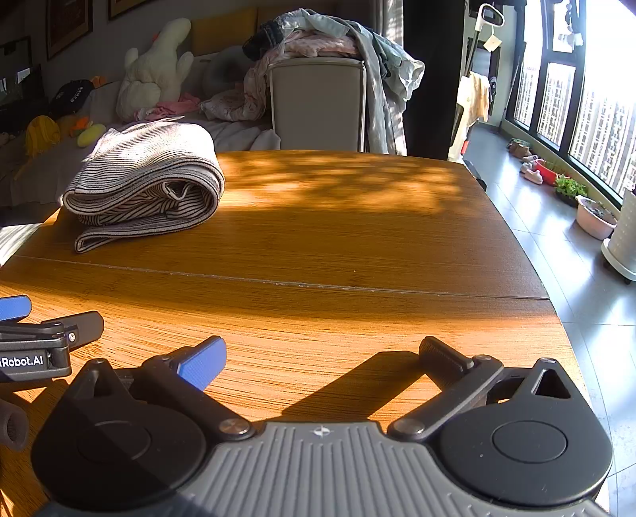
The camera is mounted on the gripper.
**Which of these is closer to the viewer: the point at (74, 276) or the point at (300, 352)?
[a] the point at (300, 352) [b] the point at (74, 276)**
[a]

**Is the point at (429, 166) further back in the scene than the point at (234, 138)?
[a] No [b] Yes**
[a]

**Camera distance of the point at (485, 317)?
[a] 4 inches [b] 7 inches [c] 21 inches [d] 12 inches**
[b]

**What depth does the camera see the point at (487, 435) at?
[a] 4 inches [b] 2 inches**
[b]

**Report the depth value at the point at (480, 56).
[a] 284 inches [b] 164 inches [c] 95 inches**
[c]

